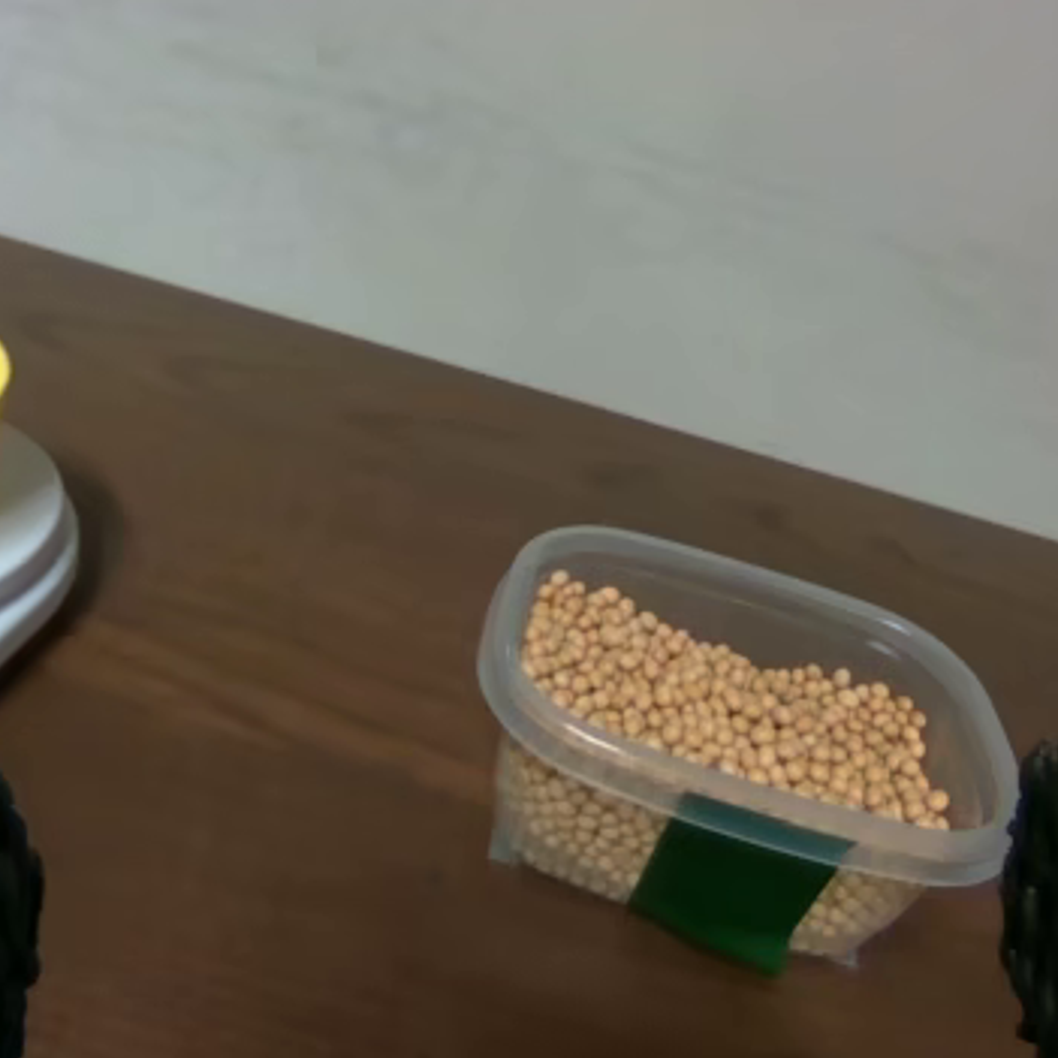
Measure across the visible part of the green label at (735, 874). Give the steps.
True span: about 4.6 cm
Opposite edges: (661, 837), (806, 910)
Span in pixels = sqrt((806 - 661)^2 + (910 - 837)^2) = 162 px
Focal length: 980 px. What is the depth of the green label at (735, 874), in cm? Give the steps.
Depth = focal length * true span / span in pixels = 980 * 4.6 / 162 = 27.8 cm
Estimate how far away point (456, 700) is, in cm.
35.8
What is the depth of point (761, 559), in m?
0.49
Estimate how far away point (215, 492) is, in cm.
43.8
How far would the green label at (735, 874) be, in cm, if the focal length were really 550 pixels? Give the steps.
Depth = focal length * true span / span in pixels = 550 * 4.6 / 162 = 15.6 cm
